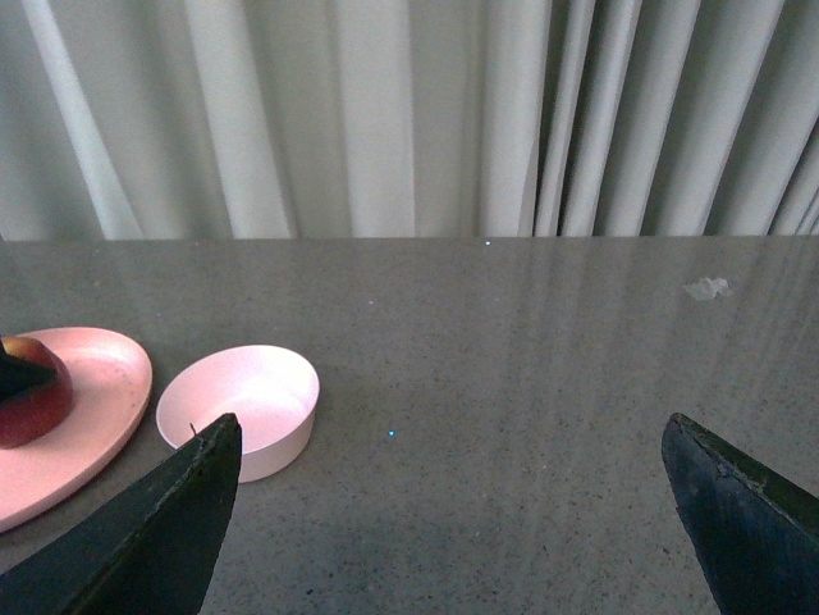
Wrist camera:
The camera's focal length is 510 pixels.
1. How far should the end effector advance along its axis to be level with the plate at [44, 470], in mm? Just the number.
194
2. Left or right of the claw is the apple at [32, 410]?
left
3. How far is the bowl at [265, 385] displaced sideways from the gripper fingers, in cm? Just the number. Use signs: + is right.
-13.6
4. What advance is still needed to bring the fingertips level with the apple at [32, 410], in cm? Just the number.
22.8
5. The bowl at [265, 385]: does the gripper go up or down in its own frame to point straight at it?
down
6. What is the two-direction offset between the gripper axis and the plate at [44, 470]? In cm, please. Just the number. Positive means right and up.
[-28.5, -22.4]
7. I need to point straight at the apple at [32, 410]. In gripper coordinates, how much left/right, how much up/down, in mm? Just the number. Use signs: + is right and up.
[-305, -195]
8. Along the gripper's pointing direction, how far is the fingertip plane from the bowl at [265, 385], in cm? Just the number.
28.1
